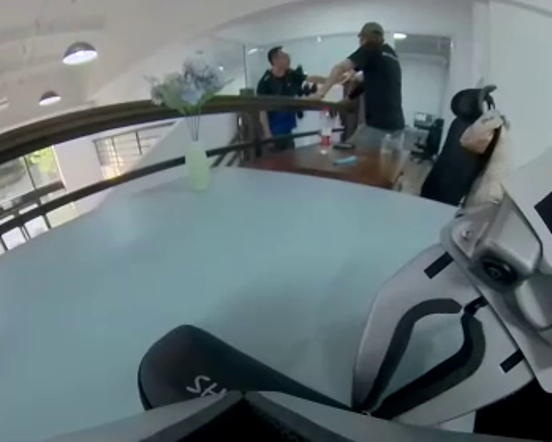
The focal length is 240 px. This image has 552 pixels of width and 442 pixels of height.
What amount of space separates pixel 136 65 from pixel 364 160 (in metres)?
5.00

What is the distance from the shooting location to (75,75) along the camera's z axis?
413.2 centimetres

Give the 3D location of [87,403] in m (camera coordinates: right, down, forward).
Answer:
(-0.145, 0.137, 0.114)

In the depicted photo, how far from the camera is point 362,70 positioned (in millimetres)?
1675

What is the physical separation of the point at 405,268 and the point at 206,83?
1.624 ft

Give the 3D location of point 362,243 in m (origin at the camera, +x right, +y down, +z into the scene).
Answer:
(0.127, 0.029, 0.347)

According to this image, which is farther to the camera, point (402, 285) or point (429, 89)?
point (429, 89)

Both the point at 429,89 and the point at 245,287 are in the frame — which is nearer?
the point at 245,287

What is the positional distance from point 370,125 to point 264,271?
72.83 inches

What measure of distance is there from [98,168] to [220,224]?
5247 mm

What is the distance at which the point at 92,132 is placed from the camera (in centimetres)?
58.0

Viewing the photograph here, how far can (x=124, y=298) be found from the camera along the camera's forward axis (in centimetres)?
22.9

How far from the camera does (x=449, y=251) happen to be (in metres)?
0.12

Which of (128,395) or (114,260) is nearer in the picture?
(128,395)

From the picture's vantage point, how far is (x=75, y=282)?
252mm

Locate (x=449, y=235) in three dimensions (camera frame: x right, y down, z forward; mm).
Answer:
(91, 4, 115)

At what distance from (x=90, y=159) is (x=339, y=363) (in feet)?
18.54

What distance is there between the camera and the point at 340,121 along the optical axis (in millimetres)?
2325

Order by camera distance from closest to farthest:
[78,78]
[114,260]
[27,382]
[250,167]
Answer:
[27,382], [114,260], [250,167], [78,78]

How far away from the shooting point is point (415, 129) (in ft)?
15.27

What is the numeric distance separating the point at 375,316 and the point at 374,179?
0.74 m

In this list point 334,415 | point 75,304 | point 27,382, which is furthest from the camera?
point 75,304

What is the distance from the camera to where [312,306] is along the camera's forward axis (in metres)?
0.23
